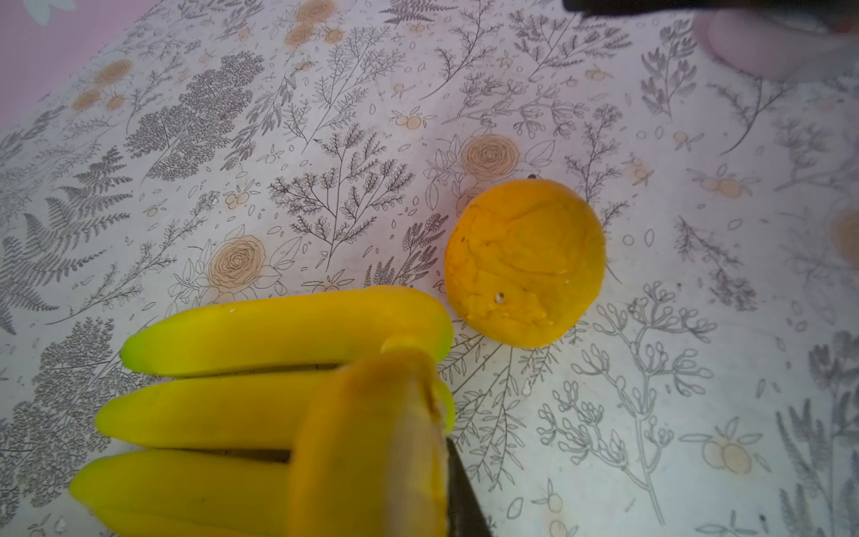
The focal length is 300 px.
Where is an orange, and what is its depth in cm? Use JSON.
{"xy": [526, 245], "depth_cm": 11.1}
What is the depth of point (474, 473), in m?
0.14
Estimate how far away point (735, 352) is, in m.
0.14
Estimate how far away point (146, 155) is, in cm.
25.5
